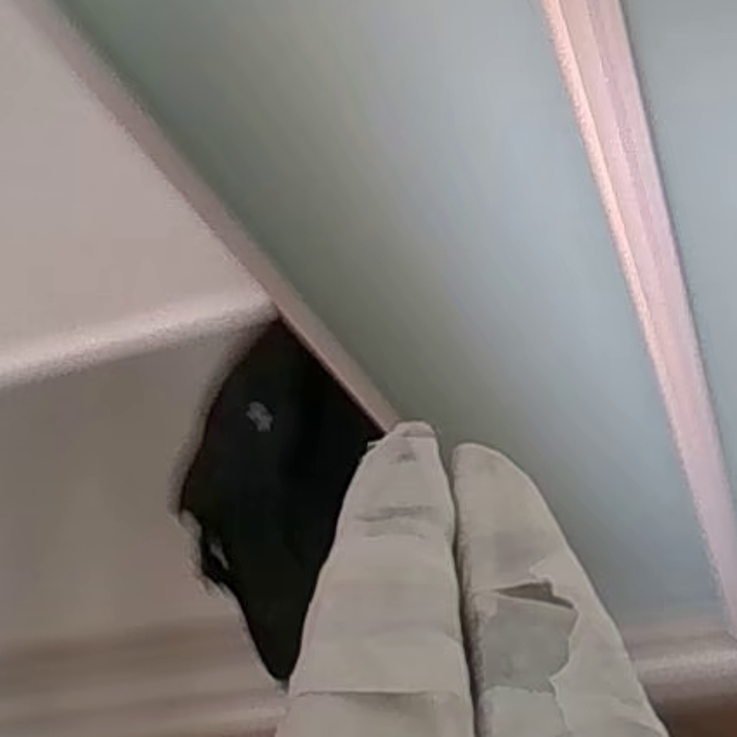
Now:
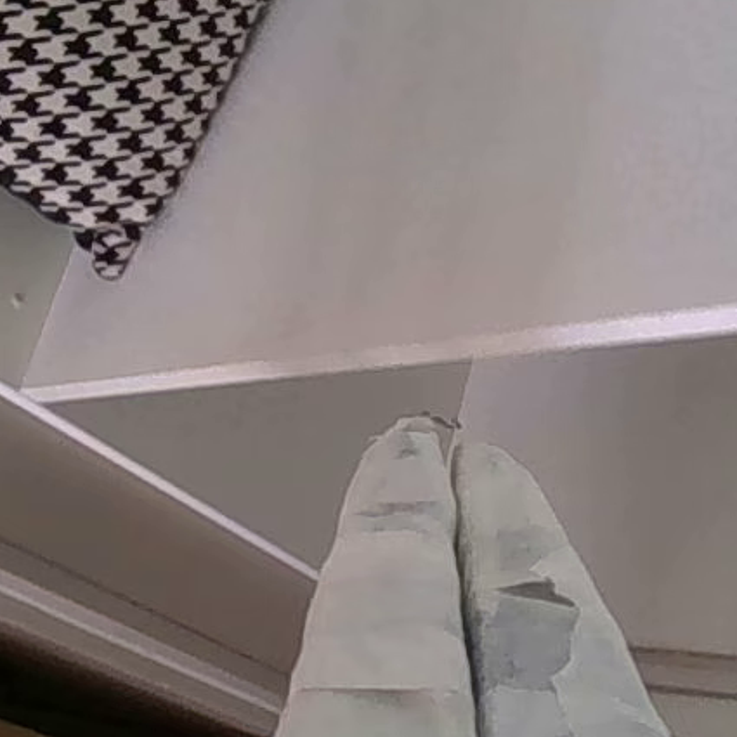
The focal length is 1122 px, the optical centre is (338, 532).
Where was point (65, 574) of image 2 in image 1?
out of view
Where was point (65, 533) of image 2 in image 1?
out of view
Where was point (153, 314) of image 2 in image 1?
out of view
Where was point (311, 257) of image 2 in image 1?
out of view
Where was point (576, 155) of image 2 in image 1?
out of view
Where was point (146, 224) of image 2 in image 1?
out of view
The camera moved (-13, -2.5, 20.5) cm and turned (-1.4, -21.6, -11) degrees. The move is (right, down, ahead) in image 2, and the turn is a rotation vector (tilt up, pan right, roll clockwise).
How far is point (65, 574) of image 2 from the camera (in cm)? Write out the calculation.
Match in image 1: out of view, so can't triangulate
Depth by eye ≈ 78.3 cm
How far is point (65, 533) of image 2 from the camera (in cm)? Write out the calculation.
Match in image 1: out of view, so can't triangulate
Depth by eye ≈ 78.4 cm
